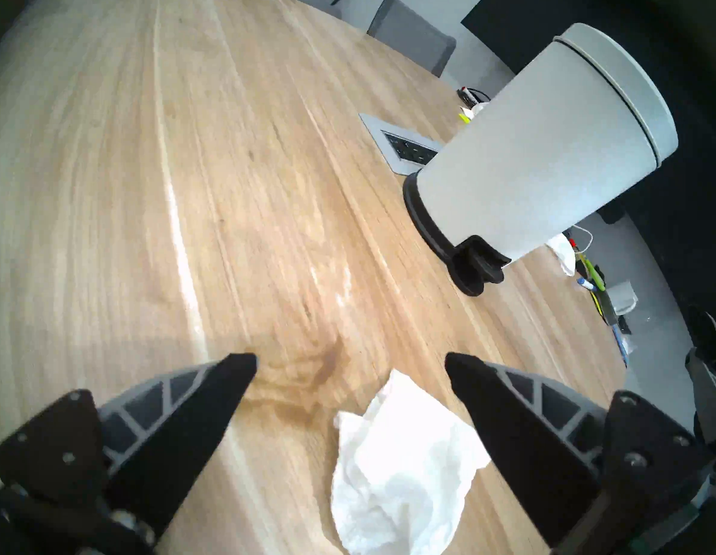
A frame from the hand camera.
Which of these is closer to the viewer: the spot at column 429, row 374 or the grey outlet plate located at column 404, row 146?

the spot at column 429, row 374

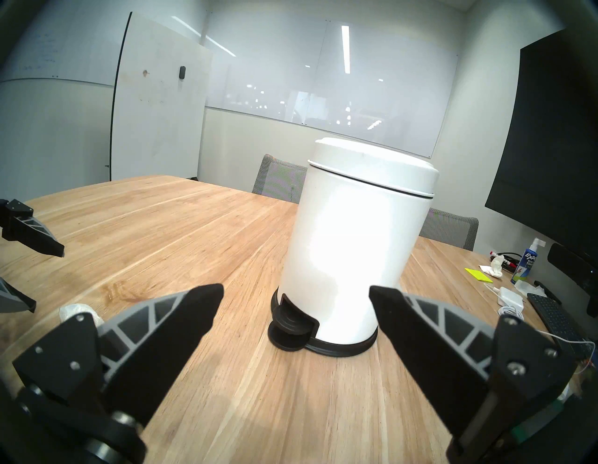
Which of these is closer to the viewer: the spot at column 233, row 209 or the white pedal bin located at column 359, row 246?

the white pedal bin located at column 359, row 246

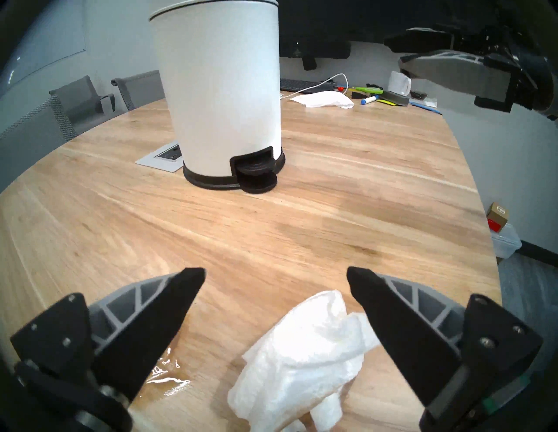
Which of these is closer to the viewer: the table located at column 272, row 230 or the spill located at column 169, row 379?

the spill

